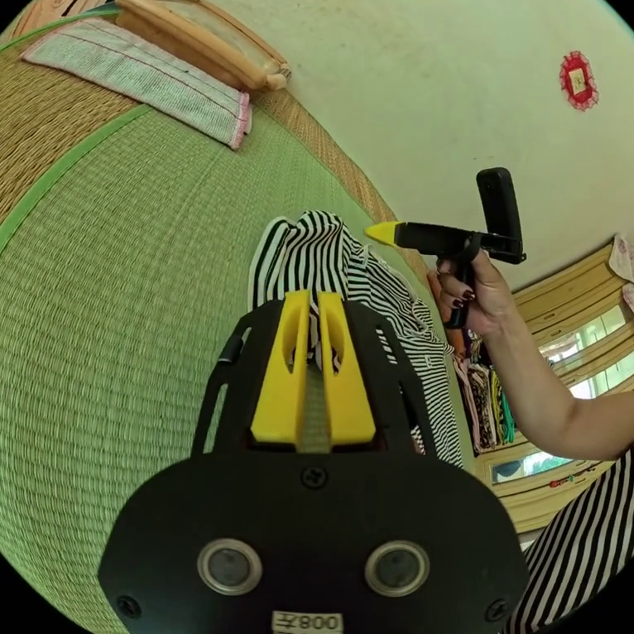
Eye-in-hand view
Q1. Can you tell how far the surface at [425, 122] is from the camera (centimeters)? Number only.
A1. 63

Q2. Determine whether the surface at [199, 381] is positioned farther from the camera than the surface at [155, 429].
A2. Yes

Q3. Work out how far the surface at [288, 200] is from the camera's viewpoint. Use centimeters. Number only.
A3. 34

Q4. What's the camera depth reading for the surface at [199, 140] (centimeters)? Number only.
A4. 22

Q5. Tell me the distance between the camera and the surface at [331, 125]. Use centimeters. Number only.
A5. 68

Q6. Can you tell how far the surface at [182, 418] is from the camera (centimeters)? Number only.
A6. 14

